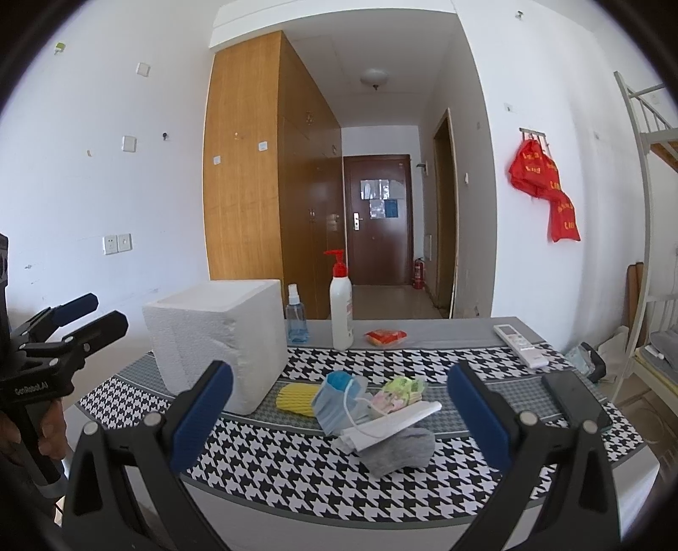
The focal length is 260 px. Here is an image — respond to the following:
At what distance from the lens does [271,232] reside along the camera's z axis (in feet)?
5.064

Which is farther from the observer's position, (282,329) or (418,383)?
(282,329)

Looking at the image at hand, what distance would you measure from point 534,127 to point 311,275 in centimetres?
203.5

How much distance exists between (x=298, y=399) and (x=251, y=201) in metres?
1.459

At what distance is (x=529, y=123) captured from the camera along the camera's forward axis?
98.5 cm

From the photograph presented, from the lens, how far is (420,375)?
0.408 meters

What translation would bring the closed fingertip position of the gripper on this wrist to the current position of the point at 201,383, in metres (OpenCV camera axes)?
(-0.054, 0.000, -0.044)

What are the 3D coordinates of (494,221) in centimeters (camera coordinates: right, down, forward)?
(86.6, -37.7, 123.2)

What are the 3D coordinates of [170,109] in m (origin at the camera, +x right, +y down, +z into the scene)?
(-1.046, -1.105, 1.056)

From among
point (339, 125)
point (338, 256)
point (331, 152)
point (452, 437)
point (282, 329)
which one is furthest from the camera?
point (339, 125)

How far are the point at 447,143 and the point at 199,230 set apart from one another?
2.532m

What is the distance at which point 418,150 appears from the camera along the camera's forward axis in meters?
3.443

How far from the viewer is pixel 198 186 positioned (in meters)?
1.480

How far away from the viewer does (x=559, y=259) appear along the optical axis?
115.0 cm

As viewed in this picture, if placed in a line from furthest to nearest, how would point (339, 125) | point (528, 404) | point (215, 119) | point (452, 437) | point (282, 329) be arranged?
point (339, 125) → point (215, 119) → point (282, 329) → point (528, 404) → point (452, 437)

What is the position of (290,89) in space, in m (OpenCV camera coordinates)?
(-0.361, -1.483, 1.491)

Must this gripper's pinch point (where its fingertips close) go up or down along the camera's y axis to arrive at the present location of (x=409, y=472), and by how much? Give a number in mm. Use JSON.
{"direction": "down", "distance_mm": 161}

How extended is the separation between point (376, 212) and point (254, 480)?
389.0 cm

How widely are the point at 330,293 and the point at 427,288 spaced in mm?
3195

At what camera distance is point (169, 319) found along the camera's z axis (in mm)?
300

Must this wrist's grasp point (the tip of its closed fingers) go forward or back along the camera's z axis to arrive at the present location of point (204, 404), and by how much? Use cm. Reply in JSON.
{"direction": "back", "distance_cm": 5.1}

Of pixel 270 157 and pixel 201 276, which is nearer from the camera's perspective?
pixel 270 157

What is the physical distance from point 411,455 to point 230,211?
169.2 cm

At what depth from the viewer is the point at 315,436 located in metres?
0.287

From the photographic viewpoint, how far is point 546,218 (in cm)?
111.6

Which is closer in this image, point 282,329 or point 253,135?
point 282,329

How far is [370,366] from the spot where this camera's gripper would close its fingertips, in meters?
0.345
